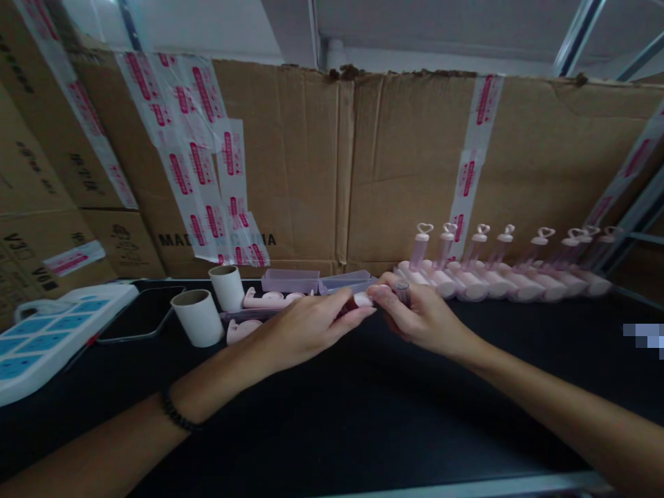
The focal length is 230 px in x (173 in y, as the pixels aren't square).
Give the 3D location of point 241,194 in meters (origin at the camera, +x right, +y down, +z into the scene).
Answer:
(-0.168, -0.134, 0.432)

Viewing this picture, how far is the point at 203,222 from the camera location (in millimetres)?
459

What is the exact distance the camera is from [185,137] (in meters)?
0.379

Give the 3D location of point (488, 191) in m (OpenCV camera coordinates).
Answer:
(0.326, -0.157, 0.455)

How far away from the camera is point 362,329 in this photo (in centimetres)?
36.2

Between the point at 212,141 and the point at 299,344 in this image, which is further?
the point at 212,141

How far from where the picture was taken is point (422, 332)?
20.6 centimetres

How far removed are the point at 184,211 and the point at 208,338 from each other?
311mm

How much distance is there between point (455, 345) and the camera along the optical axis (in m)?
0.202

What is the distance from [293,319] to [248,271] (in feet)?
1.138

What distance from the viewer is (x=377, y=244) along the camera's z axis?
1.674ft

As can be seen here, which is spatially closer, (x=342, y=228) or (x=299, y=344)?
(x=299, y=344)

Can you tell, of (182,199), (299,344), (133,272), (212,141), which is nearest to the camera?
(299,344)

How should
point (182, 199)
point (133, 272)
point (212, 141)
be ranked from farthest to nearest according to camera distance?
point (133, 272), point (182, 199), point (212, 141)

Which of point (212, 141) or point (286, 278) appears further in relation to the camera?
point (286, 278)

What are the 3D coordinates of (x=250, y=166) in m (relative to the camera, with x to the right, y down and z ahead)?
(-0.142, -0.192, 0.408)

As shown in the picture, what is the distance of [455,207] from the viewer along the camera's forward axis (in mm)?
473

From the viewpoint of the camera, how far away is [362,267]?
1.753 ft

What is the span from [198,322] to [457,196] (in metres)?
0.535

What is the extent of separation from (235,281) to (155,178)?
0.279 m

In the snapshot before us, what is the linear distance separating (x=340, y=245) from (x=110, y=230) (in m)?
0.450

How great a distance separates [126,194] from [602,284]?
0.959 metres

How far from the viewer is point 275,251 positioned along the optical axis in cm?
50.2
